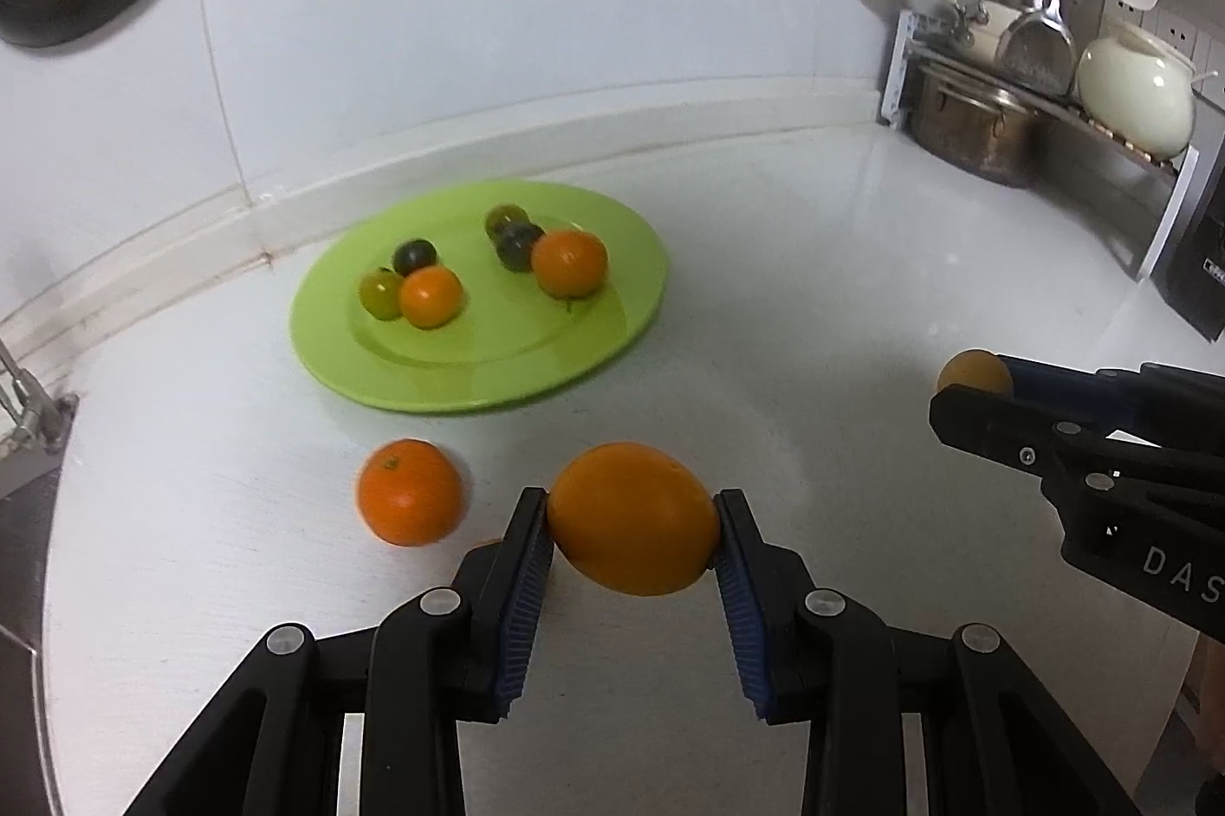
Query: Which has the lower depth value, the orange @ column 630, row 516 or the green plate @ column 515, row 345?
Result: orange
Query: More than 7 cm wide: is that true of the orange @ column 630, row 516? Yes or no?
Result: No
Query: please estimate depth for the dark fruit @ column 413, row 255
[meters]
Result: 0.29
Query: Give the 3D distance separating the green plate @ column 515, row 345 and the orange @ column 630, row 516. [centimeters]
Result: 18
